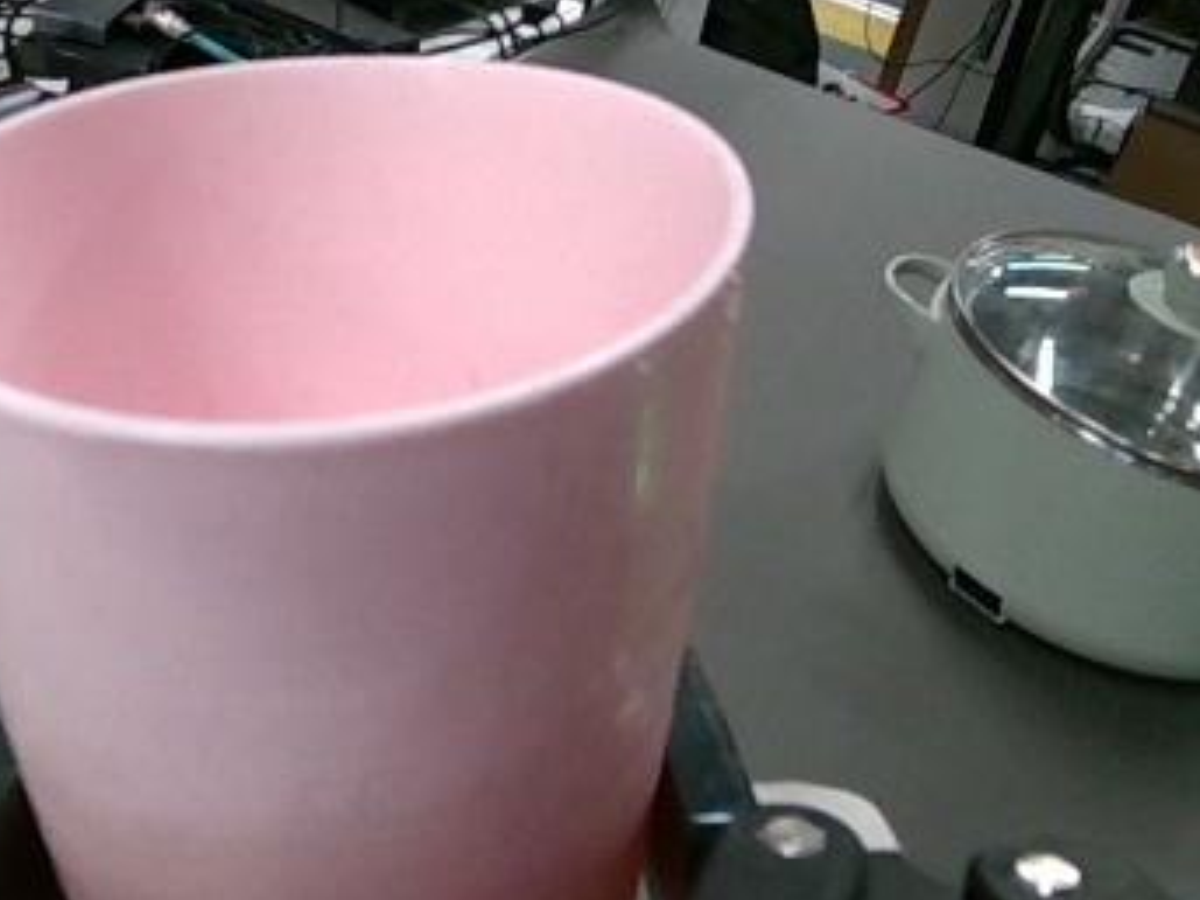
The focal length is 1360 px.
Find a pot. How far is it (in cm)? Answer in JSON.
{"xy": [1142, 460], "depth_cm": 62.8}
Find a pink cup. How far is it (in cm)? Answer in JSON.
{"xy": [313, 372], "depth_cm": 15.1}
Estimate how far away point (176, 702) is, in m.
0.094
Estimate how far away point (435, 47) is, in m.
1.225
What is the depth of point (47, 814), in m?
0.116
